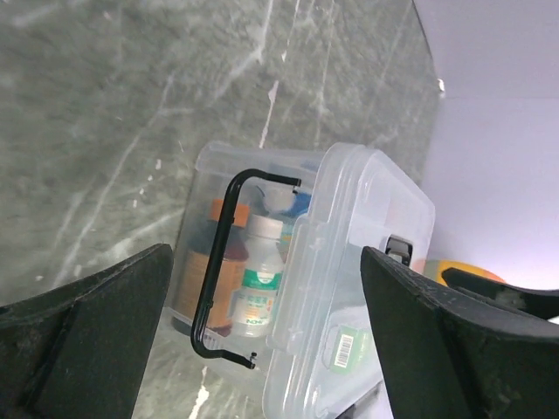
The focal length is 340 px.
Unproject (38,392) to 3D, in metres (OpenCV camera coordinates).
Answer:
(-0.046, 0.035, 0.065)

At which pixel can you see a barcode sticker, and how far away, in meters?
(342, 347), 0.225 meters

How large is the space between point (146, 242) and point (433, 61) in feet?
2.39

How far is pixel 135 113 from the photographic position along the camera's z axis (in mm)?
212

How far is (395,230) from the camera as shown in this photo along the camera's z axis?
0.25m

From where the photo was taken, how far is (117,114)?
0.20m

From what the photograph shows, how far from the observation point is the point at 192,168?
0.839 feet

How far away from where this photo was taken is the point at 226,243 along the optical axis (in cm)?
18.8

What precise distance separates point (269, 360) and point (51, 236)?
13.9 centimetres

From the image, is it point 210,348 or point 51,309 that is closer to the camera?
point 51,309

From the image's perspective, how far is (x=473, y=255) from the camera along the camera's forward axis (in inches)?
30.60

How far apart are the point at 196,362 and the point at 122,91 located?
0.23 m

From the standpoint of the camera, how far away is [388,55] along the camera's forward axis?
0.52 m

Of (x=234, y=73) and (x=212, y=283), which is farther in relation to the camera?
(x=234, y=73)

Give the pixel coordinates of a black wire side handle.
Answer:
[218,262]

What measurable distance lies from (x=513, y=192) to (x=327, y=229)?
2.511ft

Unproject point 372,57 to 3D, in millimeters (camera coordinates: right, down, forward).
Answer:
(130, -214, 471)

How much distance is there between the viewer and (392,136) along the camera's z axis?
1.946ft

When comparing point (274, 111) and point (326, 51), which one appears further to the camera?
point (326, 51)
